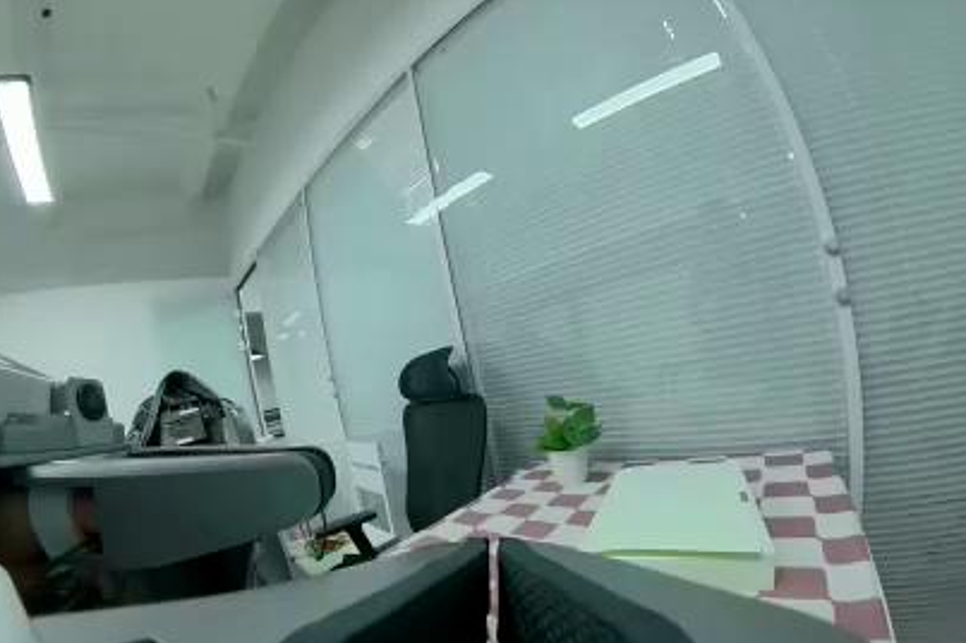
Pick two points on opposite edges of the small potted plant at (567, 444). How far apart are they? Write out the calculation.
Actual span ≈ 19.9 cm
Opposite edges: (560, 480), (577, 403)
Span in the image = √((577 − 560)² + (480 − 403)²) = 79 px
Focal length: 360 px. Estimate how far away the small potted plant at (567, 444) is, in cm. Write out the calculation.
Depth = focal length × actual span / span in the image = 360 × 19.9 / 79 = 90.7 cm
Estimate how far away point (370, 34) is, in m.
1.427
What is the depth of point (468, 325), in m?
1.288
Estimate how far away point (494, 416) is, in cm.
127.2
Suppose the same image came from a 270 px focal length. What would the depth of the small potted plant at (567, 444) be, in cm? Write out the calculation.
Depth = focal length × actual span / span in the image = 270 × 19.9 / 79 = 68.0 cm
